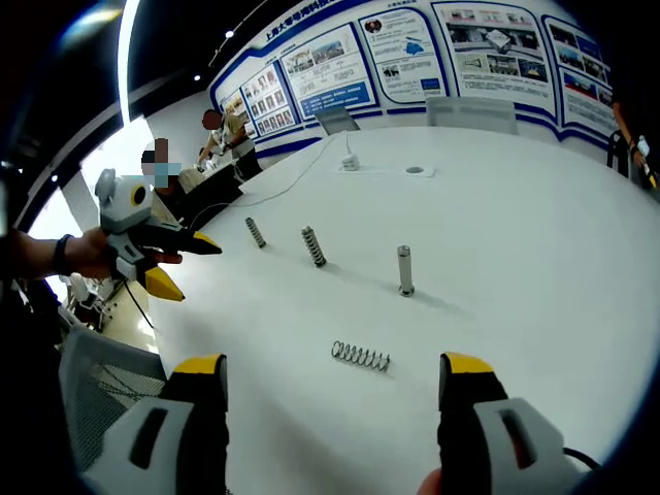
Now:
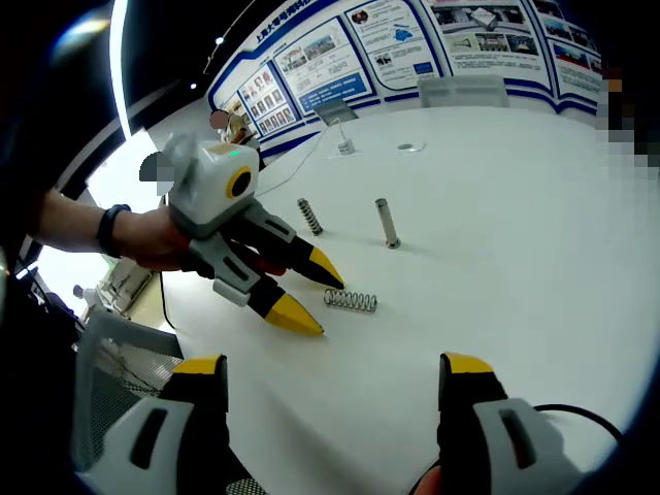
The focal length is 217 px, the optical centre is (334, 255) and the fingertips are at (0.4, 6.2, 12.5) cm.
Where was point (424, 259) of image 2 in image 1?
[439, 312]
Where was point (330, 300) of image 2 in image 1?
[338, 353]
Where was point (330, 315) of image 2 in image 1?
[338, 368]
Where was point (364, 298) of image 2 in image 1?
[376, 356]
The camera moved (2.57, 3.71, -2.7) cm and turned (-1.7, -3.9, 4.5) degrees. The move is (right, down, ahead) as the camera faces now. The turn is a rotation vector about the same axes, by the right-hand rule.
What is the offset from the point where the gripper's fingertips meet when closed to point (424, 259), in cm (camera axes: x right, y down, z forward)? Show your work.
Match in image 1: (439, 312)
Lens distortion: too large to triangulate
Depth by eye: about 20.5 cm
Right of the camera: about 9.0 cm
Down from the camera: about 0.4 cm
From the fingertips = (right, down, depth) - fingertips = (9.0, 0.4, 20.5) - (0.4, 6.2, 12.5) = (8.6, -5.8, 8.0) cm
Between the fingers? no
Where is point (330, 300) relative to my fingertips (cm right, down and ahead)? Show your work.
Match in image 1: (338, 353)
Lens distortion: too large to triangulate
Depth by eye: about 20.7 cm
Right of the camera = (x - centre x) * depth / focal length = (330 - 334) * 20.7 / 217 = -0.4 cm
Down from the camera = (y - centre y) * depth / focal length = (300 - 255) * 20.7 / 217 = 4.3 cm
From the fingertips = (right, down, depth) - fingertips = (-0.4, 4.3, 20.7) - (0.4, 6.2, 12.5) = (-0.8, -1.9, 8.2) cm
Between the fingers? no
